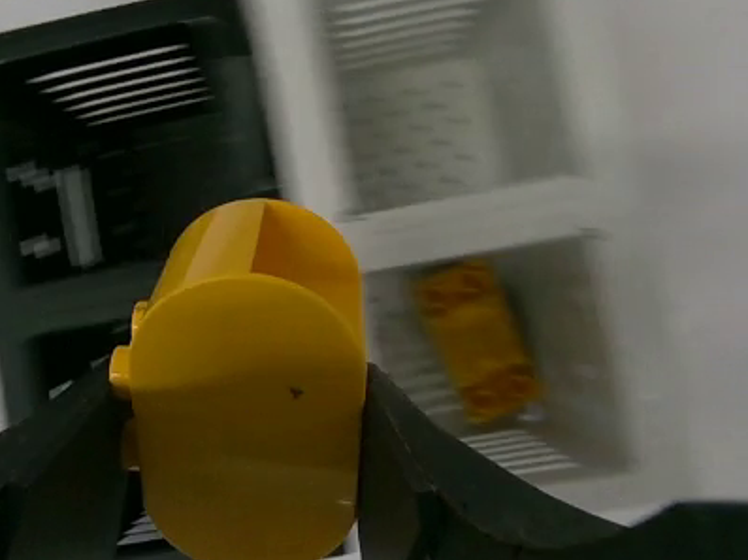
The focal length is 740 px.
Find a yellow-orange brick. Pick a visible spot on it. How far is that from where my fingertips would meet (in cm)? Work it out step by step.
Where the fingertips would meet: pixel (240, 378), depth ≈ 14.9 cm
Yellow-orange brick: pixel (473, 334), depth ≈ 31.8 cm
Forward = object depth - fingertip depth = 31.8 - 14.9 = 16.9 cm
Right of the fingertips ≈ 9.4 cm
Down from the fingertips ≈ 0.3 cm
Total distance = √(forward² + right² + down²) = √(16.9² + 9.4² + 0.3²) = 19.3 cm
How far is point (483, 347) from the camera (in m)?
0.32
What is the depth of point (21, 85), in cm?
25.8
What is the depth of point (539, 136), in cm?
29.5
